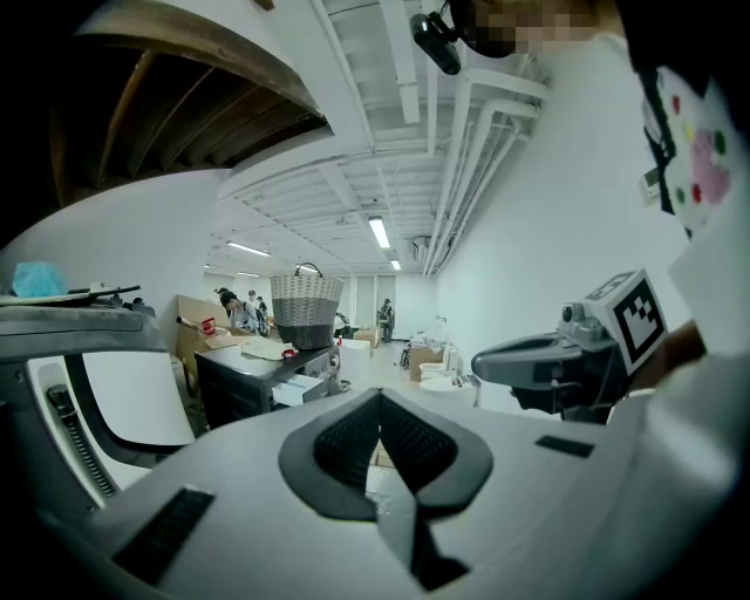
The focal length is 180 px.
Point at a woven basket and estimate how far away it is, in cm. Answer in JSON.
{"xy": [306, 307], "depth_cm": 89.8}
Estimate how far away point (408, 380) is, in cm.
305.7
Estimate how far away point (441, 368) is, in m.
2.644
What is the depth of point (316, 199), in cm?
233.2
